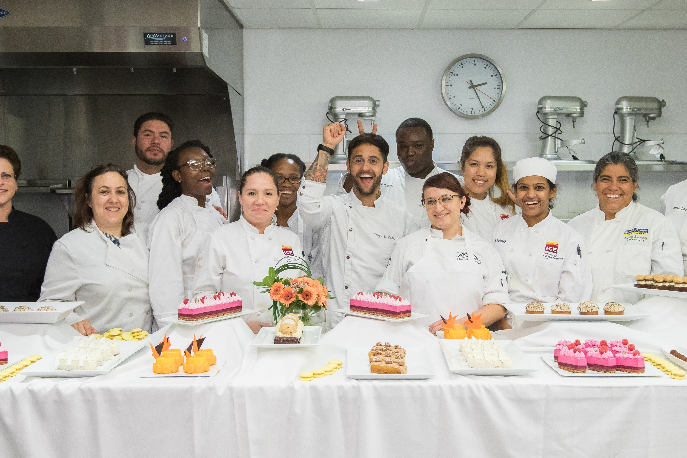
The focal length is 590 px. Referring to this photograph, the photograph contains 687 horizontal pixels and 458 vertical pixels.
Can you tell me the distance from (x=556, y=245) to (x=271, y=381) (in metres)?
1.65

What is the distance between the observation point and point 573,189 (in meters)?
5.06

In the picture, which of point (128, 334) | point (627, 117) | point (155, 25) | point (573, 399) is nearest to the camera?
point (573, 399)

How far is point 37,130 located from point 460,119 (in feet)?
11.3

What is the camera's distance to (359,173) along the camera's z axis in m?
3.15

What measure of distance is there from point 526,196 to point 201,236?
165 centimetres

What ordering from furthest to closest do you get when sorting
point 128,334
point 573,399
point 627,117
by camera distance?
point 627,117, point 128,334, point 573,399

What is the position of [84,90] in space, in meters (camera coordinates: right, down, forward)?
(-2.03, -1.09, 4.76)

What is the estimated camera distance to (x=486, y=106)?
4.97 meters

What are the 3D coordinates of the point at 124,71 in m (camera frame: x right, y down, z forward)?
(-1.65, -1.20, 4.58)

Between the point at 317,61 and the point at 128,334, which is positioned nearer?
the point at 128,334

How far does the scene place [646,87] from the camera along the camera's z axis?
4984mm

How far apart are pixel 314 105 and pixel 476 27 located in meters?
1.51

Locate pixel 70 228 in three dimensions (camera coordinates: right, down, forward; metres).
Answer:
(-2.20, 0.00, 4.90)

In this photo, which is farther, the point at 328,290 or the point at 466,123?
the point at 466,123

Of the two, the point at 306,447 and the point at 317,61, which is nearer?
the point at 306,447

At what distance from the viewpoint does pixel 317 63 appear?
5033mm

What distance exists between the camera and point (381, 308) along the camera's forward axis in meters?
2.36

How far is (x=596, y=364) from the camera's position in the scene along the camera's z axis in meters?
1.90

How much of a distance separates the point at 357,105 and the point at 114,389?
10.9 ft

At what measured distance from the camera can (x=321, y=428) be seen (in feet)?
6.03

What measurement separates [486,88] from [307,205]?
2588mm

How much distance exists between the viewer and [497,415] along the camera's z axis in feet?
5.96
